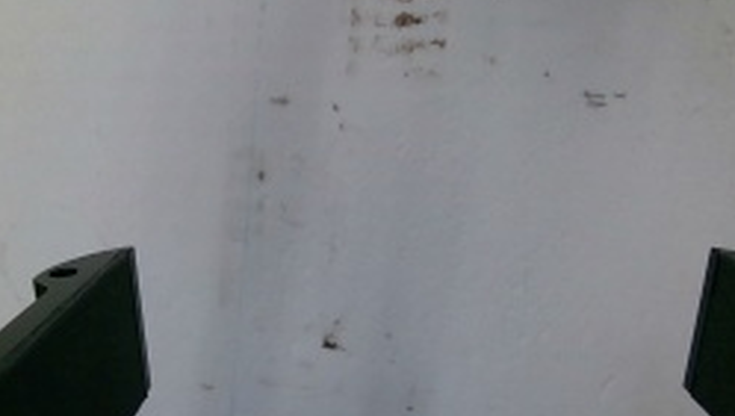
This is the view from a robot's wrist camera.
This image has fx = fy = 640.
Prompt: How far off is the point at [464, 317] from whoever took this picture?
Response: 0.261 metres

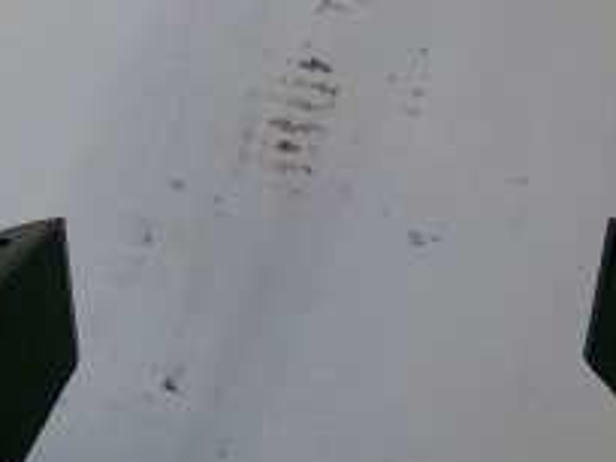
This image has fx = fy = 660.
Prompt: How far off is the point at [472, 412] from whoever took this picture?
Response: 0.323 metres

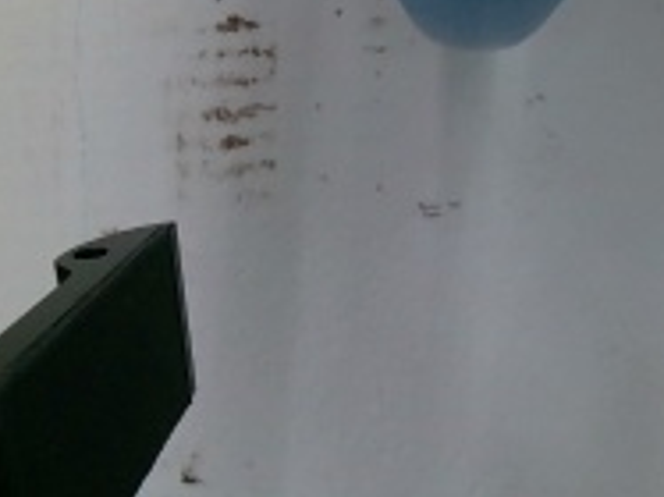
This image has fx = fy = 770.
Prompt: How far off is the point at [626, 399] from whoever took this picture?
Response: 0.290 metres

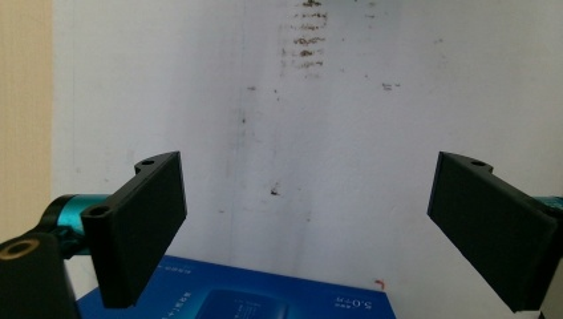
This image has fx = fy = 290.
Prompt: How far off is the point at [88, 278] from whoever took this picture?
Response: 0.321 metres

